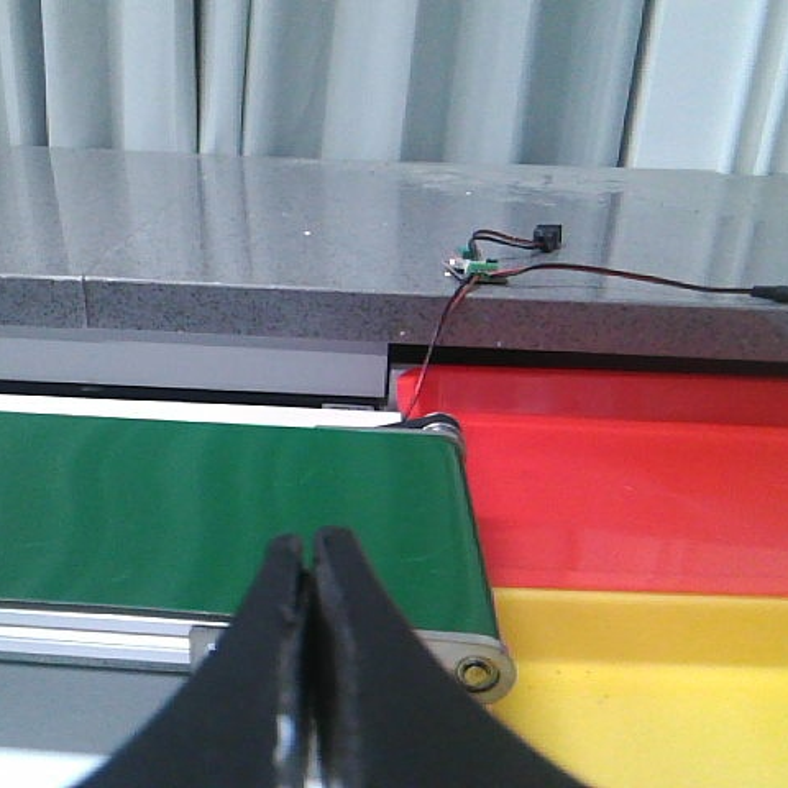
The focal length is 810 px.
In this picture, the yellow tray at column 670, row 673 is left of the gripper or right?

right

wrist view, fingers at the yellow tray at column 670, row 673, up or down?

down

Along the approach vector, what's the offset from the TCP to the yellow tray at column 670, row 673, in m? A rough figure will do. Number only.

0.20

